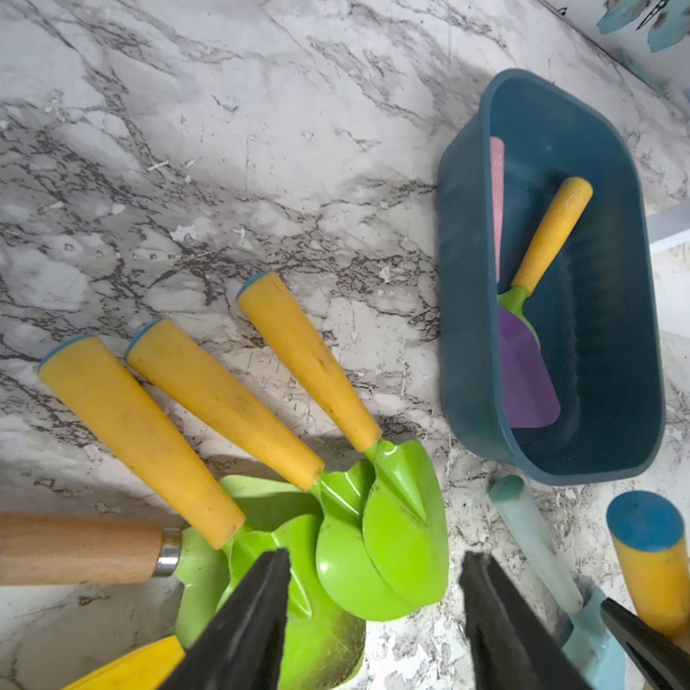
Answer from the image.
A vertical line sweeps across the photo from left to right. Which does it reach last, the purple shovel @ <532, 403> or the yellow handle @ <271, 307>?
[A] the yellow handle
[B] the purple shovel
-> B
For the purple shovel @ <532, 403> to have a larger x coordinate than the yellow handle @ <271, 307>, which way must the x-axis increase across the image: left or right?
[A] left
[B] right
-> B
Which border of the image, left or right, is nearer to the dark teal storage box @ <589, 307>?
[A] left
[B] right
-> B
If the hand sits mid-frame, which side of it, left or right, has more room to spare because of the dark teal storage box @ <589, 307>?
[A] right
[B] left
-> B
